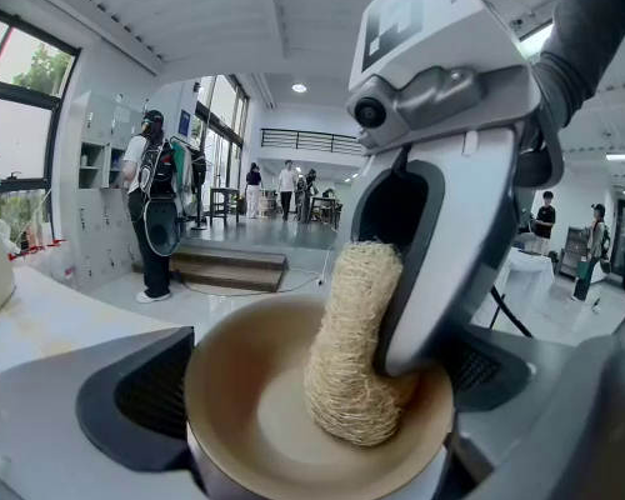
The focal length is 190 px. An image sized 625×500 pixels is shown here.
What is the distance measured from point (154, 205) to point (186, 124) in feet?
8.359

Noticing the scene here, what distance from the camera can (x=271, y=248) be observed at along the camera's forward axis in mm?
2462

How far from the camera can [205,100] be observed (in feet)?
10.887

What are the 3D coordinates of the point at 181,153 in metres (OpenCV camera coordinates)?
(-2.001, -1.427, 2.352)

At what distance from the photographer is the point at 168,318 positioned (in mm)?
1179

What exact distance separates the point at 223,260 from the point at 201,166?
6.266 feet

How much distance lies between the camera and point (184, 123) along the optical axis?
259.4cm

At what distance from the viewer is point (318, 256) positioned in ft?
8.016

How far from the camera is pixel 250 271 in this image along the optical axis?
6.558 ft

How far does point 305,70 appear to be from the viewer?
1849 mm

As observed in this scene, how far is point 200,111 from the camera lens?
3.249m

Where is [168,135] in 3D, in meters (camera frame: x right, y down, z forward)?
(-2.304, -1.744, 2.275)

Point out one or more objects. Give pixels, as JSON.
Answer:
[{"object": "tan bowl", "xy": [255, 411]}]

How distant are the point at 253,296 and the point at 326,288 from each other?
776mm

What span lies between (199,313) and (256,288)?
0.602 meters
